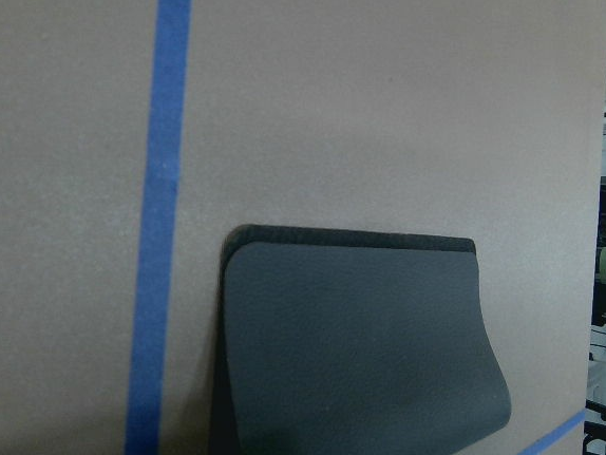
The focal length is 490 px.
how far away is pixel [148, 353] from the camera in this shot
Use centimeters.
around 14.2 cm
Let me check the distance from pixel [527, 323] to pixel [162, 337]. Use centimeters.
around 27.2 cm
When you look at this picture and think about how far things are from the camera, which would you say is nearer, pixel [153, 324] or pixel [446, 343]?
pixel [153, 324]
